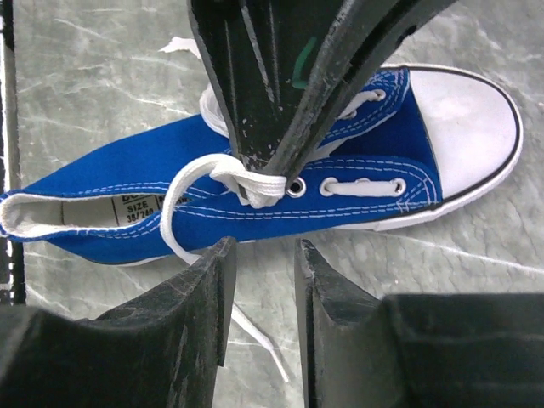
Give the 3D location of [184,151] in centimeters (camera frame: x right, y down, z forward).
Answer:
(-4.5, -2.7, 19.2)

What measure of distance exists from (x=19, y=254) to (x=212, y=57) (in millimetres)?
188

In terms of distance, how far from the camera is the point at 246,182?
0.491ft

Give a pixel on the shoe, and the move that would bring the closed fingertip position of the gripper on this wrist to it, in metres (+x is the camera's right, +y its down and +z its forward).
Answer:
(107, 170), offset (-0.080, -0.035, 0.038)

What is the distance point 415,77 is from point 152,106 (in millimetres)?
160

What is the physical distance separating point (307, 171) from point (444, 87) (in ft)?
0.278

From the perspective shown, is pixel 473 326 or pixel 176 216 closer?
pixel 473 326

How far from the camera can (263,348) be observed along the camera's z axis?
0.688 feet

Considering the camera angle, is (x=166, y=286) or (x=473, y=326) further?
(x=166, y=286)

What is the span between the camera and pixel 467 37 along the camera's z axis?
0.227 m

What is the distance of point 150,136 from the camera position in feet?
0.654

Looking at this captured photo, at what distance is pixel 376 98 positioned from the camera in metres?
0.185

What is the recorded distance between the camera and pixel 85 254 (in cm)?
18.1

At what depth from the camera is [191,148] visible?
192 mm

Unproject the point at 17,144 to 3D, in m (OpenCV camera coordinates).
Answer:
(-0.168, -0.040, 0.244)

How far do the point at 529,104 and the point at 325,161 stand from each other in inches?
5.65

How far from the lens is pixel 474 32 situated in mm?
227

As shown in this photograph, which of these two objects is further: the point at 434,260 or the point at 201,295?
the point at 434,260
